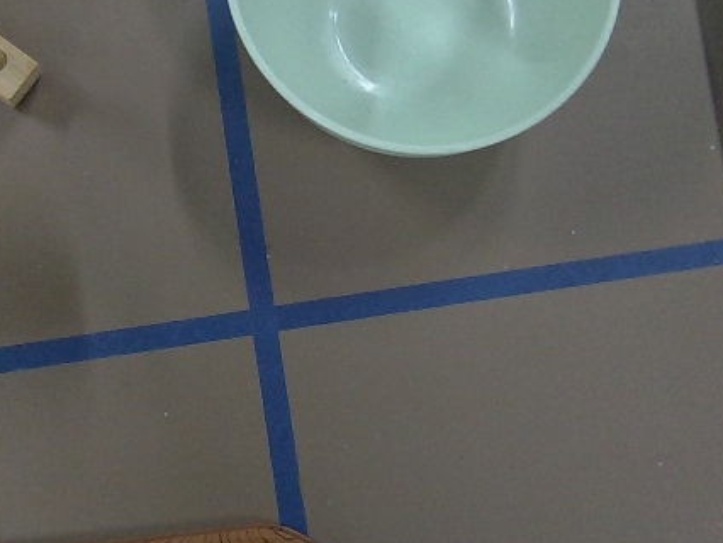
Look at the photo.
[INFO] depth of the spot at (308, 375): 0.305 m
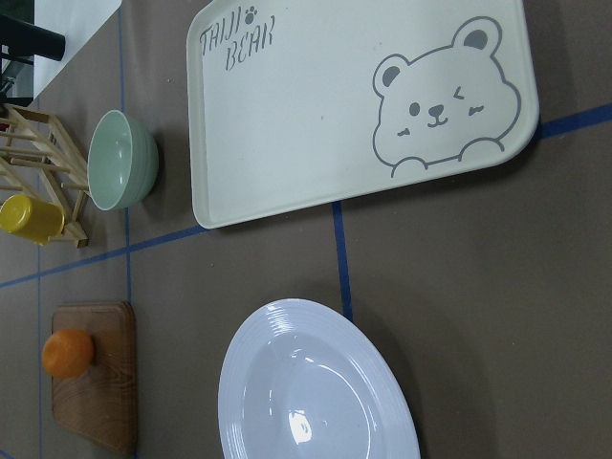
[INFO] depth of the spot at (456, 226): 0.324 m
